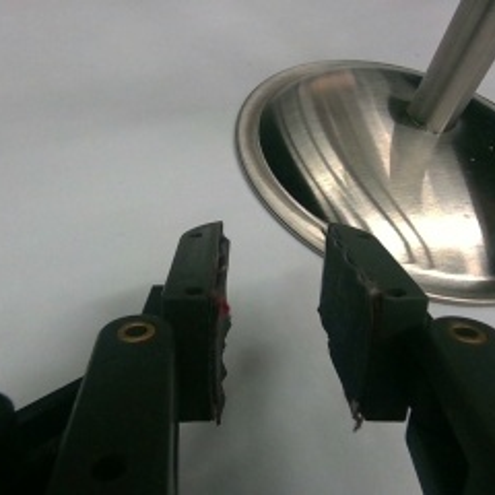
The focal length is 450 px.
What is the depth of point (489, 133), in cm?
19.0
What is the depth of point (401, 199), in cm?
16.4
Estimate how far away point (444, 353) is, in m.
0.064
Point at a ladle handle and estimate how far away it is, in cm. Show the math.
Location: (444, 97)
Edge pixels: (441, 43), (485, 69)
Apparent size = sqrt((485 - 441)^2 + (69 - 43)^2) = 51 px
True size: about 1.8 cm
Distance = focal length * true size / apparent size = 450 * 1.8 / 51 = 15.9 cm
